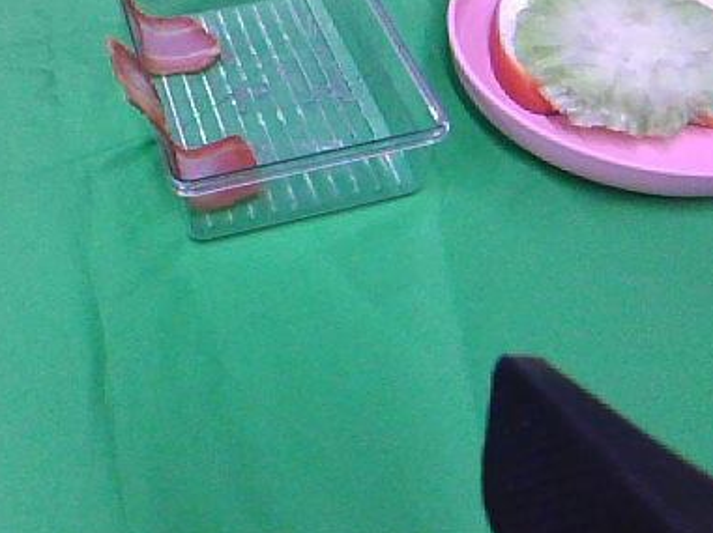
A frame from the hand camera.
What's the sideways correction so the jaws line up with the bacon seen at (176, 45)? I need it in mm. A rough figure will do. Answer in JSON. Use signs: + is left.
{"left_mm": 24}

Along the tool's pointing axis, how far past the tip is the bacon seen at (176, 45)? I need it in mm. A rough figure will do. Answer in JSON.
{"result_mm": 431}

